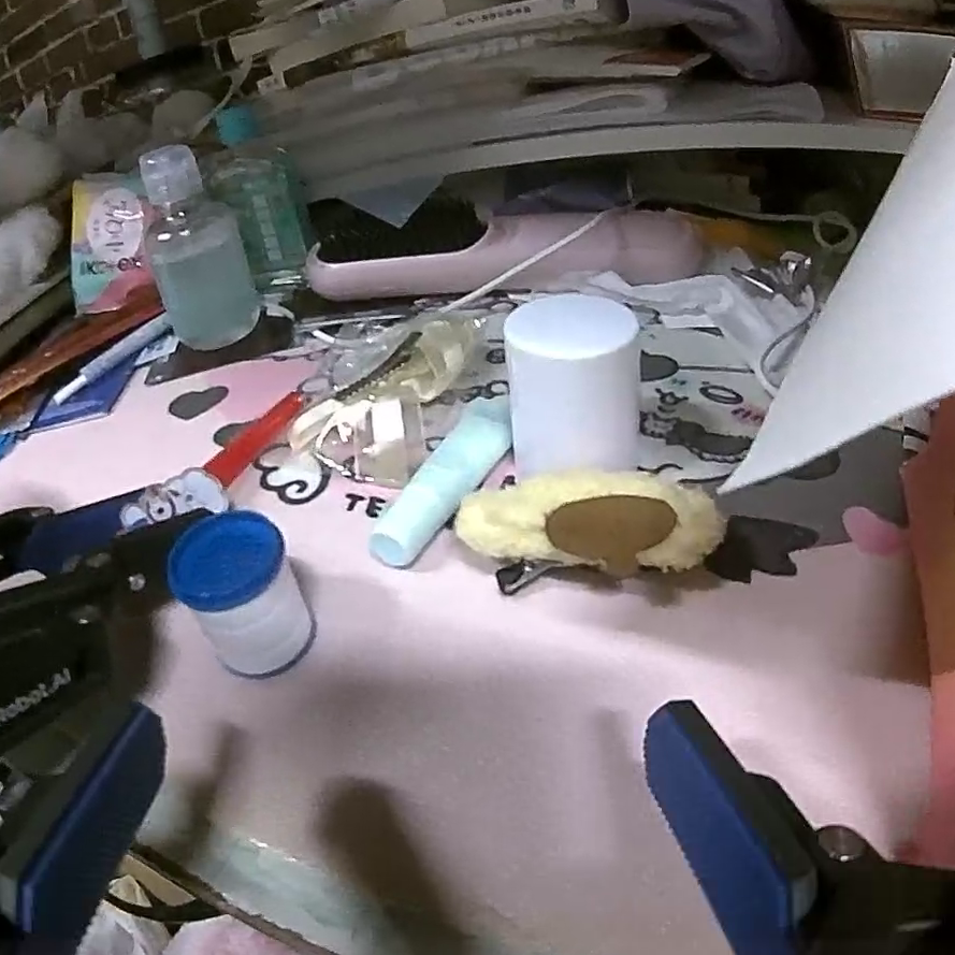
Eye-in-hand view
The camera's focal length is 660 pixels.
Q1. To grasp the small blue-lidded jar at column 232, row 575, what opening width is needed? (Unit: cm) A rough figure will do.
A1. Around 3 cm

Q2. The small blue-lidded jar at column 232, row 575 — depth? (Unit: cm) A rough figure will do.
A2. Around 15 cm

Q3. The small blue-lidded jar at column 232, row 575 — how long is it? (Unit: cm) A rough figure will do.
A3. Around 4 cm

